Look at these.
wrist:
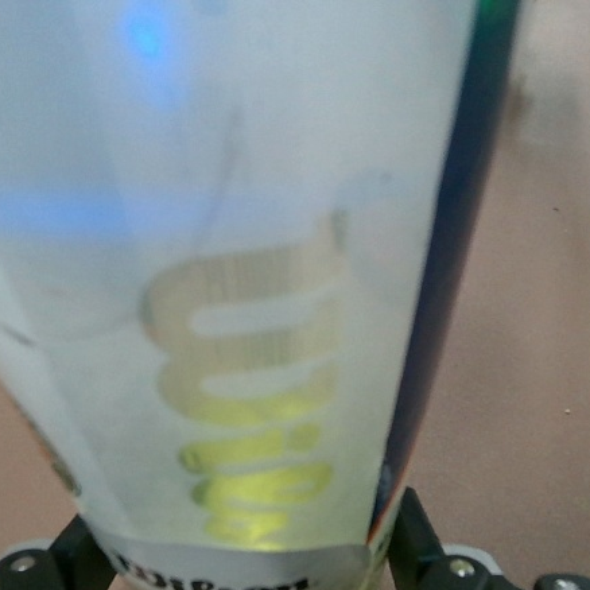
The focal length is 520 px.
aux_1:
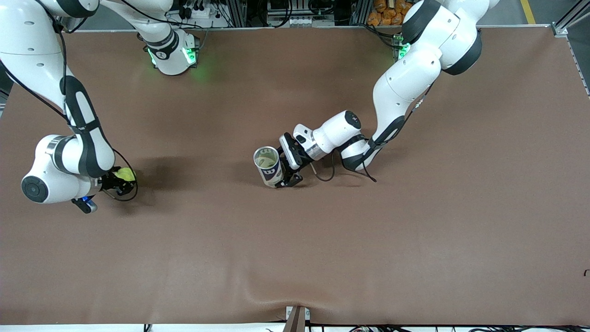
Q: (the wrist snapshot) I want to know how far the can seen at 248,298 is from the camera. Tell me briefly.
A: The can seen at 248,298 sits about 6.8 centimeters away.
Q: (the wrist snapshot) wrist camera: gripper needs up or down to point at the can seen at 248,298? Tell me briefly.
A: Up, in the image.
